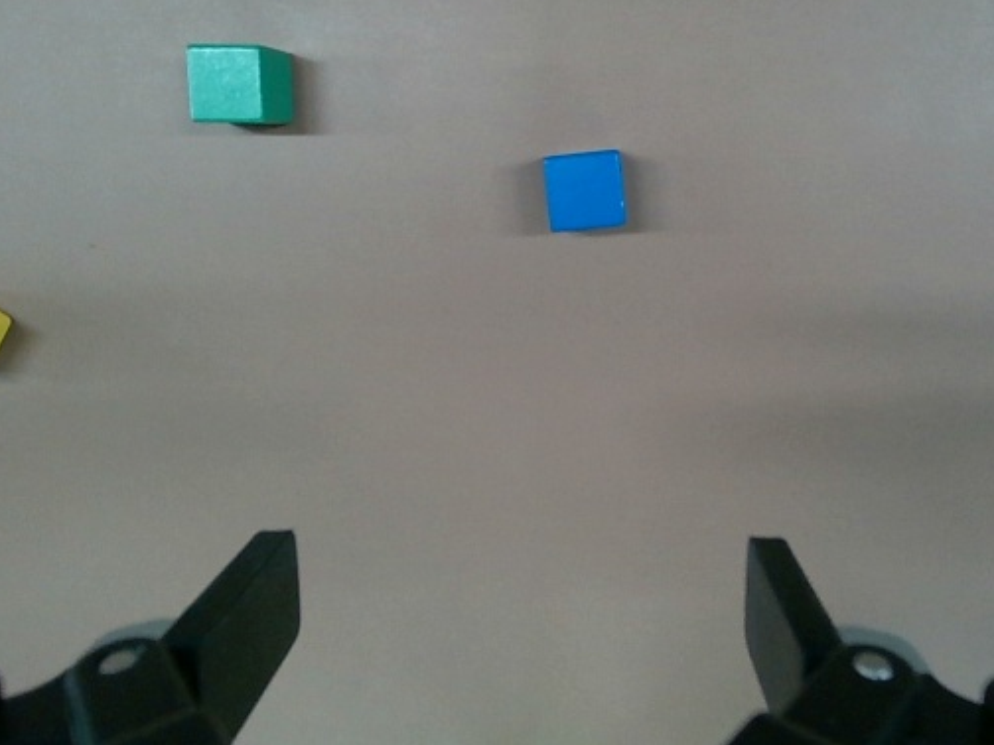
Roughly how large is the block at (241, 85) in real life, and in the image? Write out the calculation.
Real span ≈ 6.5 cm
Edges: (190, 85), (292, 85)
Apparent span = 292 − 190 = 102 px
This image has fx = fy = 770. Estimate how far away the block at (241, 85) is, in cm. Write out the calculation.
Distance = focal length × real span / apparent span = 770 × 6.5 / 102 = 49.1 cm
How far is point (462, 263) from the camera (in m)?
0.561
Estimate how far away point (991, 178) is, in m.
0.537
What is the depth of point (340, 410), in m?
0.585
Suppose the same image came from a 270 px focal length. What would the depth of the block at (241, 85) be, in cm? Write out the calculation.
Distance = focal length × real span / apparent span = 270 × 6.5 / 102 = 17.2 cm
